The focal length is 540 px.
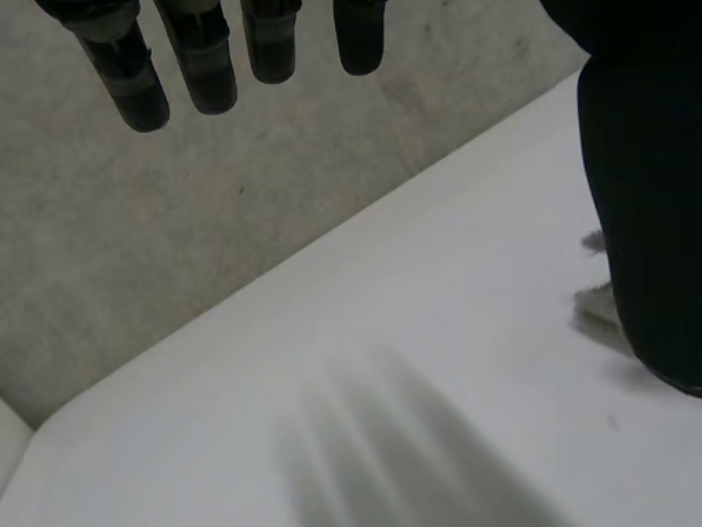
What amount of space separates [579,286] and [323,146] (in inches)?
17.38

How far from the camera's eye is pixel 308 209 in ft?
2.278

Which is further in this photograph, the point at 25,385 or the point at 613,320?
the point at 25,385

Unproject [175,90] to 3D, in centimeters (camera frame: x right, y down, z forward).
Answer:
(-19.5, -19.4, 62.1)

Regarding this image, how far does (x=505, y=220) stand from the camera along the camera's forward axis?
0.446 m

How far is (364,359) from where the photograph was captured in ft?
1.191

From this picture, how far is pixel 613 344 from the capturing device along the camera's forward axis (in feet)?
0.819

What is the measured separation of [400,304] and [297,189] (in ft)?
1.046

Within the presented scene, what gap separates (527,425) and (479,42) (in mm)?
608

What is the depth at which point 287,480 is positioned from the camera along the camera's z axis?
292mm

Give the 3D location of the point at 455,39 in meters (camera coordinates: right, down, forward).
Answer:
(0.136, -0.291, 0.701)

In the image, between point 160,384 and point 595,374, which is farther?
point 160,384

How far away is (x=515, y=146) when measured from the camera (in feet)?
2.005

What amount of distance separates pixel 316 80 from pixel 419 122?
5.71 inches

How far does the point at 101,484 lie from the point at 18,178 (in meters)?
0.356

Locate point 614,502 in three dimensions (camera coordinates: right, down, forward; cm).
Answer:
(9.2, 8.4, 18.1)

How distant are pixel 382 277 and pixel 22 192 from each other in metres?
0.410

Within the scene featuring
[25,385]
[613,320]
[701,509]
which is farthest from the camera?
[25,385]

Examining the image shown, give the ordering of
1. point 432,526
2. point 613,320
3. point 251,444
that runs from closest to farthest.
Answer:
point 432,526 < point 613,320 < point 251,444

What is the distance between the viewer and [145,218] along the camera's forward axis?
0.641 metres

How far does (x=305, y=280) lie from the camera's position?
58.4cm

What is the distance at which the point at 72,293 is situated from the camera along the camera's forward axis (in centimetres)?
63.6

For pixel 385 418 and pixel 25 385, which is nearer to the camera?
pixel 385 418
